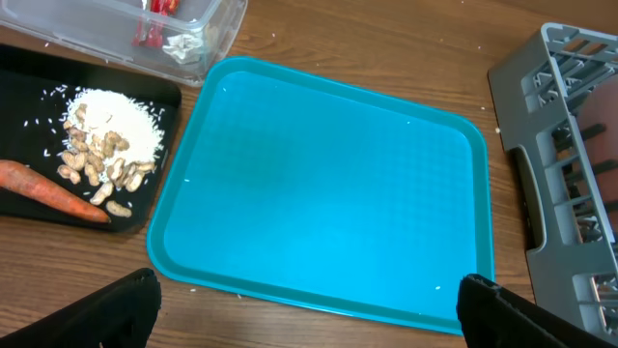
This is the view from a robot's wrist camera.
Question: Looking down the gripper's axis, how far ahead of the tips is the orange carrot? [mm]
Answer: 200

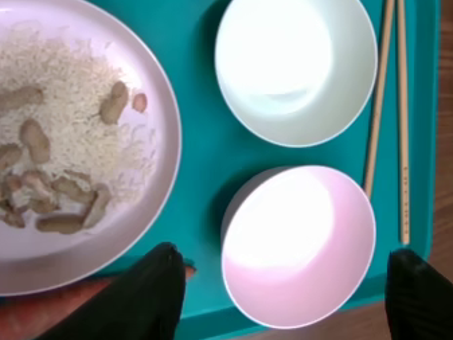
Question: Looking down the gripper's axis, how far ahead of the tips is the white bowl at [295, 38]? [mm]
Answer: 255

